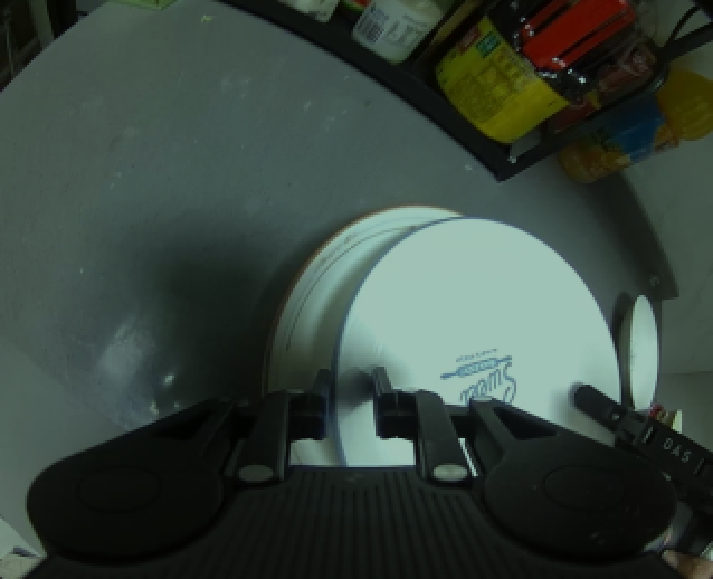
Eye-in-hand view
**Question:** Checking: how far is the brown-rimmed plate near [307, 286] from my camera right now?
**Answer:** roughly 14.6 centimeters

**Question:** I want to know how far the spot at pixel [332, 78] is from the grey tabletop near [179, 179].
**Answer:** roughly 14.2 centimeters

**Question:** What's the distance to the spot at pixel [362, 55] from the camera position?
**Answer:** roughly 21.3 centimeters

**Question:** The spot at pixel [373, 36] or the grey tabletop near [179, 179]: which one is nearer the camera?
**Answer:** the grey tabletop near [179, 179]

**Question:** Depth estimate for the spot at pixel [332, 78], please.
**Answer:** roughly 21.5 centimeters

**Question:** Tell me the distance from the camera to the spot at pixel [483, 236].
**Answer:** roughly 17.4 centimeters

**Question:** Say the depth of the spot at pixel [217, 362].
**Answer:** roughly 15.9 centimeters

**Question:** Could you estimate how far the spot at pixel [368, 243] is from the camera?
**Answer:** roughly 15.9 centimeters

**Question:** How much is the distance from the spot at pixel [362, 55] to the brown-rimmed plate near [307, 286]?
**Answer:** roughly 20.0 centimeters

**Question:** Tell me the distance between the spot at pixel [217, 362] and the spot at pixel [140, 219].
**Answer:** roughly 9.0 centimeters

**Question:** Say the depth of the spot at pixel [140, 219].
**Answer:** roughly 15.1 centimeters

